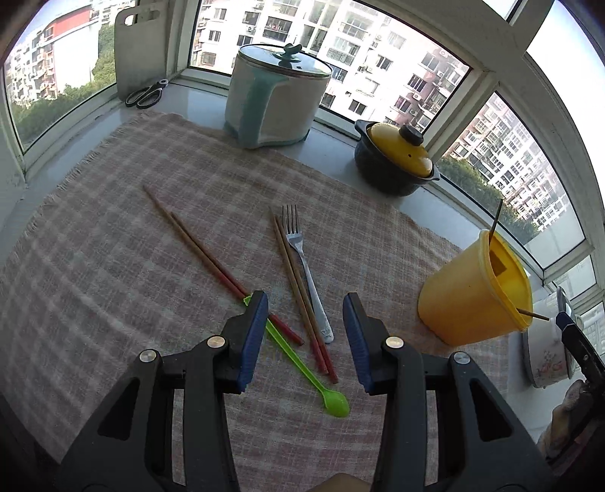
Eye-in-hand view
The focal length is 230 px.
Operator: Which is closer: the white-and-teal cooker @ (276,98), the checked cloth @ (114,265)?
Robot: The checked cloth.
Operator: Guess how far the yellow lid @ (397,159) is from the lens.
Robot: ~36.2 cm.
Operator: Depth to the spot at pixel (202,168), please.
Robot: ~31.4 cm.
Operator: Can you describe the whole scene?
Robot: A checked cloth is spread on a surface beside large windows, with chopsticks, a fork and a green spoon lying in the middle. Around it are a white-and-teal cooker, a black pot with a yellow lid, a yellow container and a pair of scissors. Apartment buildings and trees can be seen outside, and black gripper jaws reach in from the bottom.
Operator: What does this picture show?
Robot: Black gripper jaws are over a checked cloth with chopsticks, a metal fork and a green spoon on it, with kitchen items around the edge by the windows.
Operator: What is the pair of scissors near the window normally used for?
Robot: Cutting things
Operator: Camera-to-metal fork @ (303,257) range?
Robot: ~28.7 cm.
